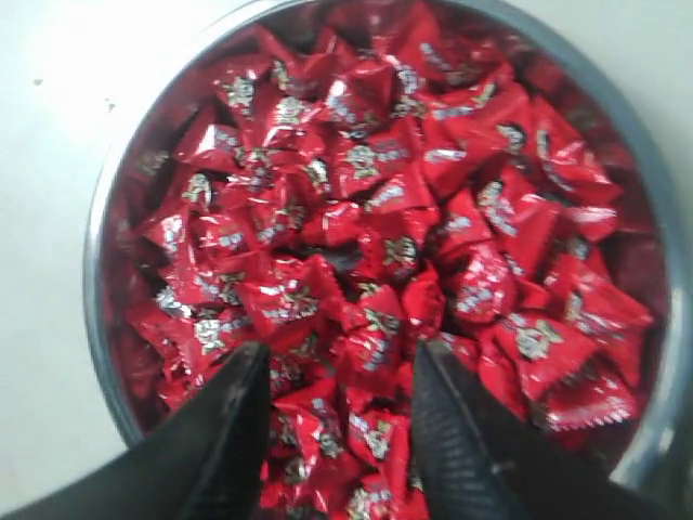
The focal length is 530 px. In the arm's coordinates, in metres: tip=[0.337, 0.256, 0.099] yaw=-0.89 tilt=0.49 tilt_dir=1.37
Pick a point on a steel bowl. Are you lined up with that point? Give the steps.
Steel bowl: at (651, 264)
Where the gripper would land: (414, 324)
Error right in the image: about 0.078 m
Error up in the image: about 0.025 m
Image right, in the arm's axes = (cos(yaw), sin(yaw)) = (cos(-0.89), sin(-0.89)) = (0.629, -0.777)
Image up, in the arm's axes = (-sin(yaw), cos(yaw)) = (0.777, 0.629)
Move = error right * image right + error up * image up = 0.078 * (0.629, -0.777) + 0.025 * (0.777, 0.629) = (0.068, -0.045) m
Target = tip + move = (0.337, 0.256) + (0.068, -0.045) = (0.405, 0.211) m
Length of the move = sqrt(0.068^2 + (-0.045)^2) = 0.082 m
Lined up (within 0.02 m)? 0.082 >= 0.02, so no
